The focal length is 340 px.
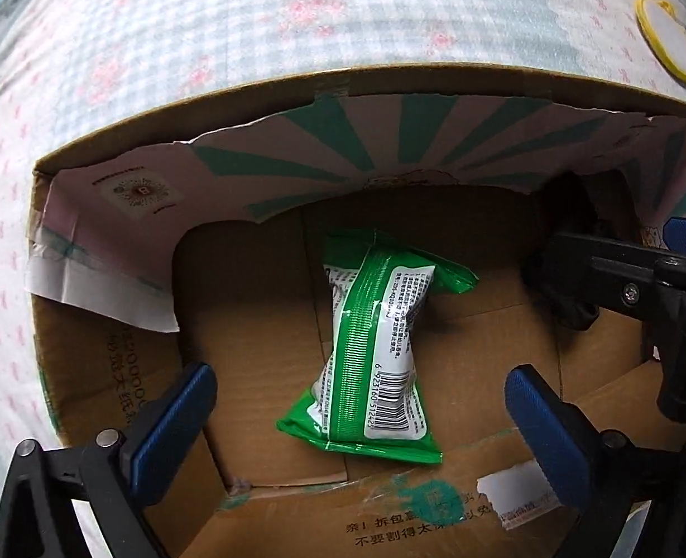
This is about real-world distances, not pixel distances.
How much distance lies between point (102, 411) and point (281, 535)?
0.301ft

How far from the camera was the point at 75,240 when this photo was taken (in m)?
0.100

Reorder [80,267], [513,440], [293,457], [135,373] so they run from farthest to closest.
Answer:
[293,457], [513,440], [135,373], [80,267]

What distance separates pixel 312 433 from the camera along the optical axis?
0.142 meters

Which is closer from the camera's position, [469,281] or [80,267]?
[80,267]

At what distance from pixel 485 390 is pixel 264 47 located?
9.92 inches

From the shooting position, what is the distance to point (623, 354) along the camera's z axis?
0.556ft

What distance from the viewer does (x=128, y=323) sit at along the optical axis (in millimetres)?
123

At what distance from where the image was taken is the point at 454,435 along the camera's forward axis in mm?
173

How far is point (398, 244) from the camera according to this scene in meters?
0.150

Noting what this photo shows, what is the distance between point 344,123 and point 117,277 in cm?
10.9

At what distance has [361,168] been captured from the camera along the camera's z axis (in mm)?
138

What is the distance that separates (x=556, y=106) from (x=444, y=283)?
84mm

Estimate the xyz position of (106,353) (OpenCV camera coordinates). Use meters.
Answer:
(-0.094, 0.030, 0.111)

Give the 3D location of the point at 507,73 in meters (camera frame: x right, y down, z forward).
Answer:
(0.050, -0.063, 0.083)

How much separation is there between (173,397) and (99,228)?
76 millimetres

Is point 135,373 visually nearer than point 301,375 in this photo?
Yes

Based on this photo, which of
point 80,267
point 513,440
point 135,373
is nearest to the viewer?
point 80,267

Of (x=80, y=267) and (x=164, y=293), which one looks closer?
(x=80, y=267)

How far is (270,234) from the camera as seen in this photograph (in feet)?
0.567

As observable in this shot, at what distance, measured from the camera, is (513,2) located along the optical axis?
0.182 metres

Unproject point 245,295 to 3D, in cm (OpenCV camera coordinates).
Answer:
(-5.0, 0.8, 17.4)

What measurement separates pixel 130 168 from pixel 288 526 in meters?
0.162
